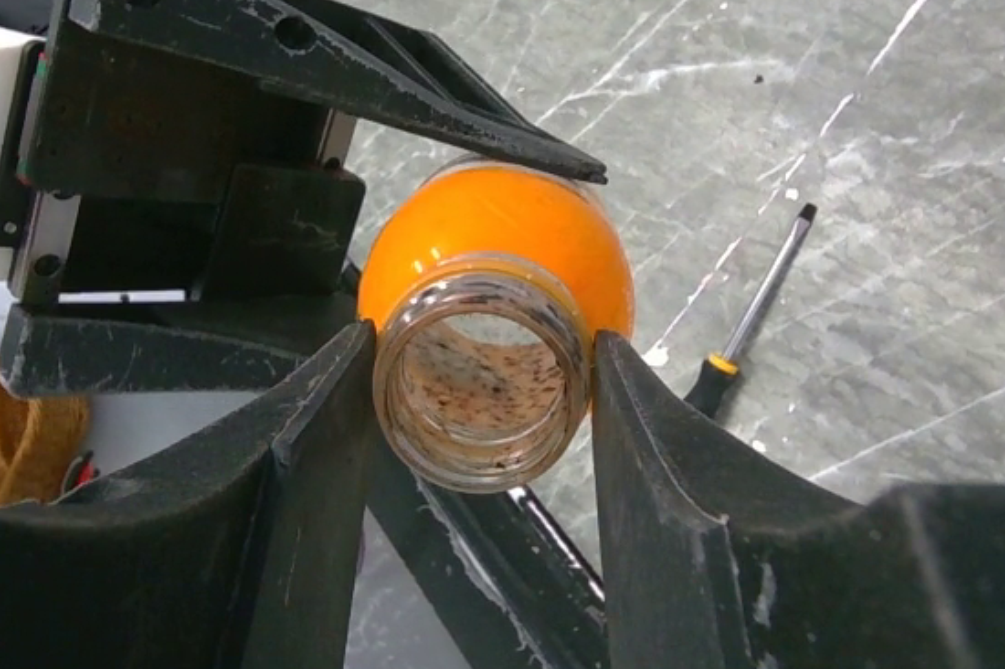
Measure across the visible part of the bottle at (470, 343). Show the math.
Physical size ≈ 6.8 cm
Edges: (405, 461), (563, 179)
Apparent size = √((563 - 405)² + (461 - 179)²) = 323 px
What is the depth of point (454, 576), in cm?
55.5
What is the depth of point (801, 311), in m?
0.436
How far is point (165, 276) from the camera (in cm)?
21.4
